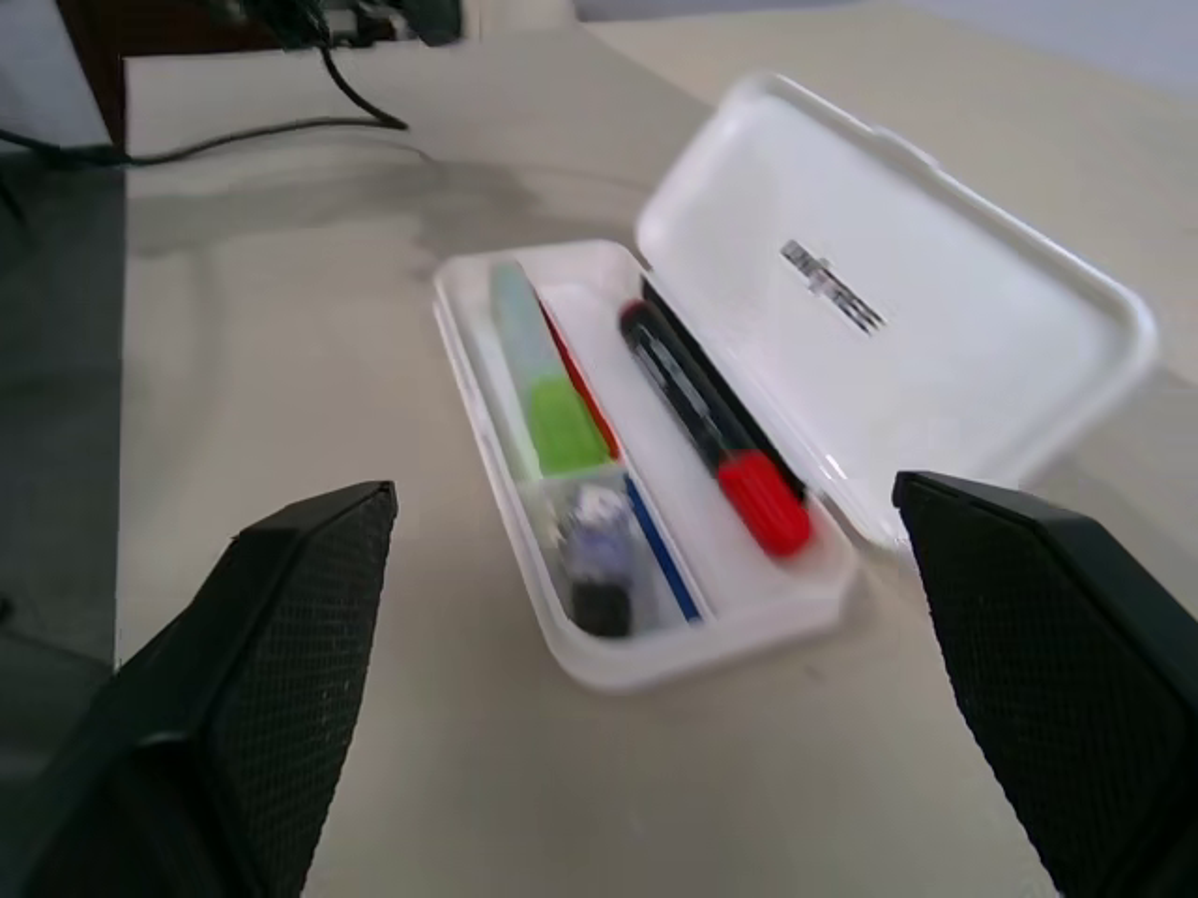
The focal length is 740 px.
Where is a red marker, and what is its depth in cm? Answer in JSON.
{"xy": [755, 487], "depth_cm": 23.6}
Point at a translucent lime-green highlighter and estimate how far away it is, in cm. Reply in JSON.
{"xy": [568, 440], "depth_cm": 24.8}
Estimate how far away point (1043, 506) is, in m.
0.079
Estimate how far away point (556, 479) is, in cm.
24.1
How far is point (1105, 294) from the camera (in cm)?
19.7
